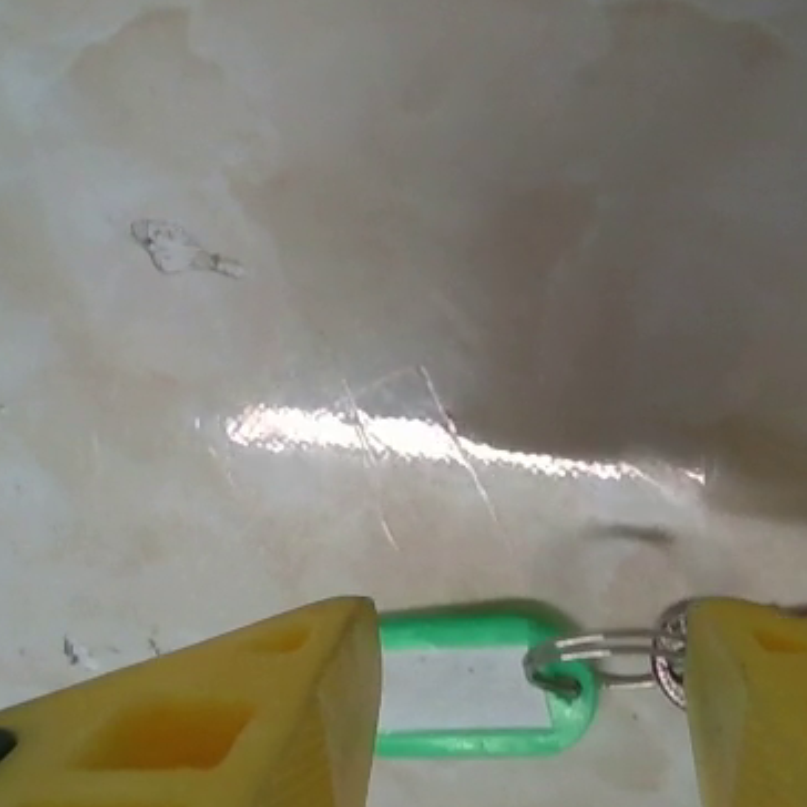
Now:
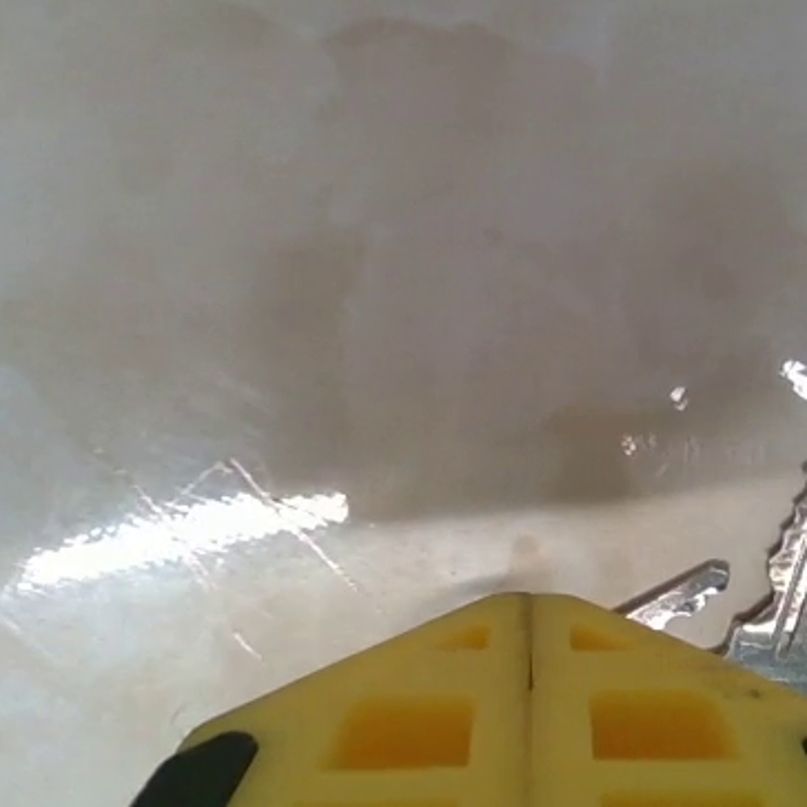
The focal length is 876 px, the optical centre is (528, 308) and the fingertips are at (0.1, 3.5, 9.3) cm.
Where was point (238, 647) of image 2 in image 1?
[382, 533]
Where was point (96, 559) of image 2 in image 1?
[290, 417]
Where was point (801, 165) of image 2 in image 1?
out of view
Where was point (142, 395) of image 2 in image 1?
[363, 289]
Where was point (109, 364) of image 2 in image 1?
[344, 255]
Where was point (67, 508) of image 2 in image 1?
[280, 366]
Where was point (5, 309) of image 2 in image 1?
[275, 182]
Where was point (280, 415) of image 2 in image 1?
[474, 341]
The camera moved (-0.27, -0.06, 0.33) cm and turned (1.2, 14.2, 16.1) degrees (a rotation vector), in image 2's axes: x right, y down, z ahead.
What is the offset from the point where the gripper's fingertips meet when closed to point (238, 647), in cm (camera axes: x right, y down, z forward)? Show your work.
In image 1: (382, 533)
Lens distortion: small, but the shift is too small to rely on once the turn is undone
Estimated depth ≈ 11.2 cm
Right of the camera = (x − centre x) × depth / focal length = (238 − 528) × 11.2 / 876 = -3.7 cm
Down from the camera = (y − centre y) × depth / focal length = (647 − 308) × 11.2 / 876 = 4.3 cm
From the fingertips = (right, down, depth) − fingertips = (-3.7, 4.3, 11.2) − (0.1, 3.5, 9.3) = (-3.8, 0.8, 1.9) cm
If I closed now, would that point be between the fingertips? maybe
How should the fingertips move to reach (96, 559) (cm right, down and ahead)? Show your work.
In image 1: (290, 417)
Lens distortion: small, but the shift is too small to rely on once the turn is undone
Estimated depth ≈ 10.6 cm
Right of the camera = (x − centre x) × depth / focal length = (96 − 528) × 10.6 / 876 = -5.2 cm
Down from the camera = (y − centre y) × depth / focal length = (559 − 308) × 10.6 / 876 = 3.0 cm
From the fingertips = (right, down, depth) − fingertips = (-5.2, 3.0, 10.6) − (0.1, 3.5, 9.3) = (-5.3, -0.5, 1.3) cm
If I closed now, would that point be between the fingertips? no
